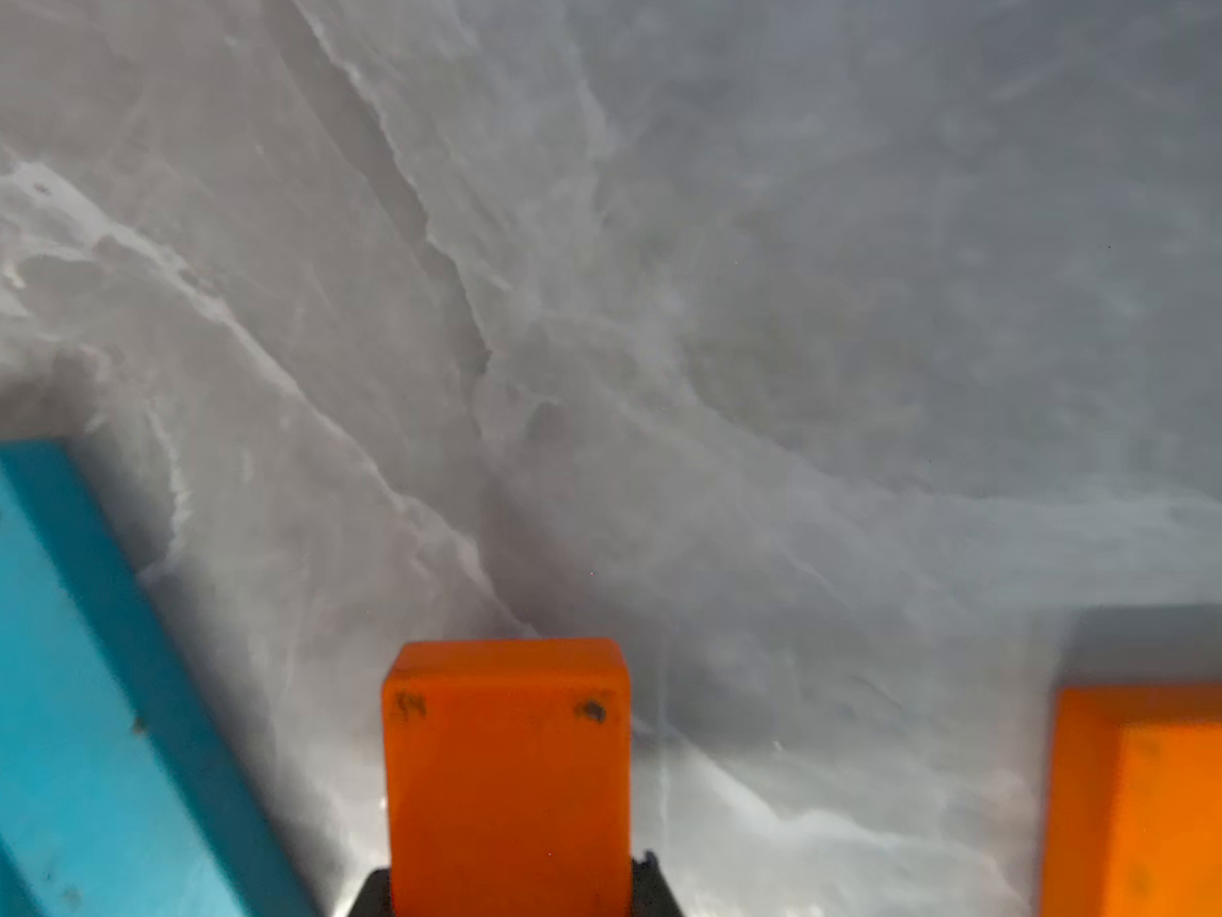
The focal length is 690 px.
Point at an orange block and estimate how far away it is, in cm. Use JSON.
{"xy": [510, 714], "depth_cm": 8.3}
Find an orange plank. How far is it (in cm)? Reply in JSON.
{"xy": [1184, 769], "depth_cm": 9.8}
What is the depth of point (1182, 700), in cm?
10.5
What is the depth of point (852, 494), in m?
0.11
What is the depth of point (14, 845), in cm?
10.6
